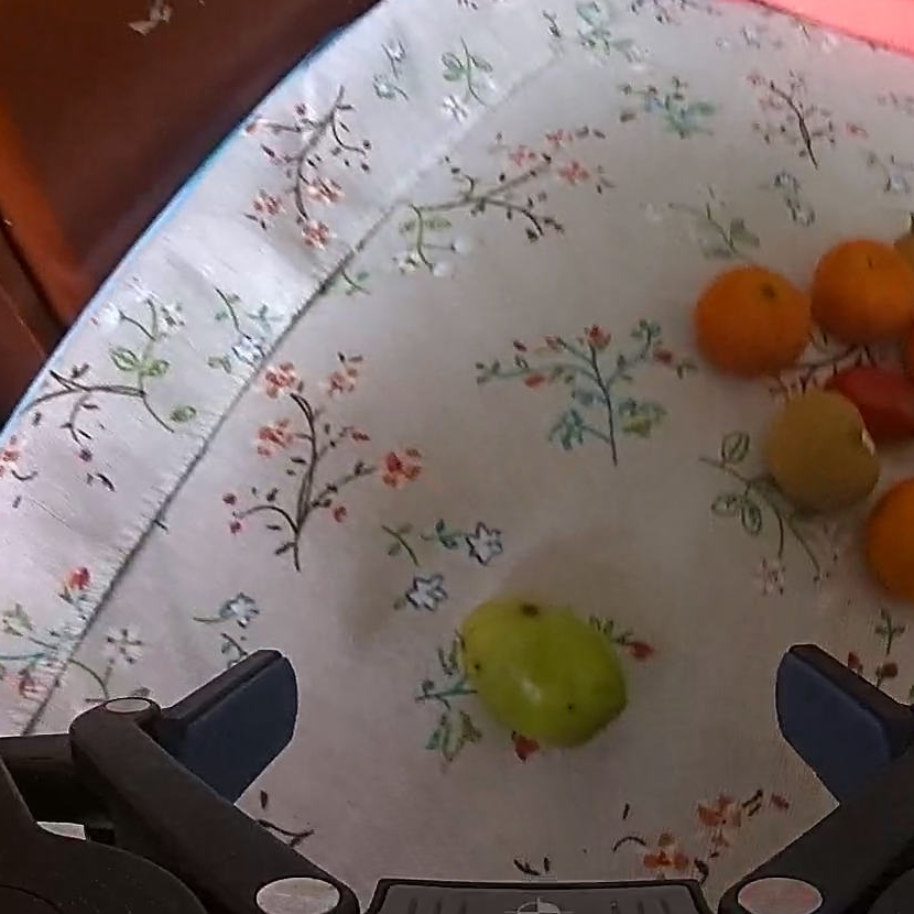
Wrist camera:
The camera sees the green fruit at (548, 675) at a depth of 0.161 m.
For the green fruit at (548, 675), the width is 0.036 m.
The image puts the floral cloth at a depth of 0.224 m.
